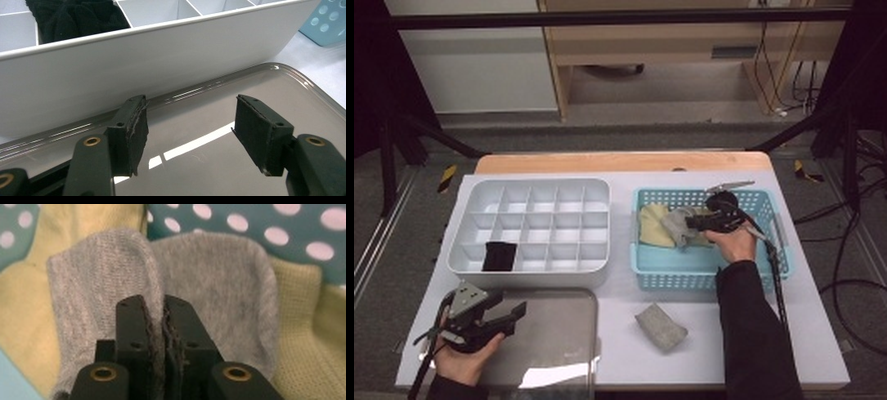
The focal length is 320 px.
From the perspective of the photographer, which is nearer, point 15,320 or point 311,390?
point 311,390

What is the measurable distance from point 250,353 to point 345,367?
0.042 m

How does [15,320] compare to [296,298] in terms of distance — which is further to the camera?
[15,320]

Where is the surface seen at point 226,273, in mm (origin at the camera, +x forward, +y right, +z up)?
(105, 16, 9)

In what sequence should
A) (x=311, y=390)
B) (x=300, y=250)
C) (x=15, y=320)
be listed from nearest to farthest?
1. (x=311, y=390)
2. (x=300, y=250)
3. (x=15, y=320)

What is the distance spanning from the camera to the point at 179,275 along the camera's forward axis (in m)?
0.105

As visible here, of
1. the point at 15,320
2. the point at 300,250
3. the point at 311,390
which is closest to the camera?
the point at 311,390

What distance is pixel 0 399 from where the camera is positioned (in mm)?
140

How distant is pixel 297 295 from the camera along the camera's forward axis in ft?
0.404

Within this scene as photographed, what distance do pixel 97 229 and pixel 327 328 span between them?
100 mm

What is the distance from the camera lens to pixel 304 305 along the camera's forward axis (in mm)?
123

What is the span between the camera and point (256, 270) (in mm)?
104

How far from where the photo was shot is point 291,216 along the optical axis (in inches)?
4.44

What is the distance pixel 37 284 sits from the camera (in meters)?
0.156

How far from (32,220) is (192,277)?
0.355 feet

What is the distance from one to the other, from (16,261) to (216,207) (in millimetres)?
110

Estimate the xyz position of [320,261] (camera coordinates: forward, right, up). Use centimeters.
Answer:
(12.2, 5.1, 1.4)

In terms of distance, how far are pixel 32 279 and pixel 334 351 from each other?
137mm

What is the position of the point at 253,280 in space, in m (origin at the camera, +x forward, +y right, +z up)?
(0.103, 0.024, 0.007)

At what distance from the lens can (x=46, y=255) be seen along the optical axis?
0.164 m

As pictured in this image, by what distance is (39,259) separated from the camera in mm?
164

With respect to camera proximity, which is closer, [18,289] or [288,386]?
[288,386]

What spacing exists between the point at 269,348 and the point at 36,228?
0.136m
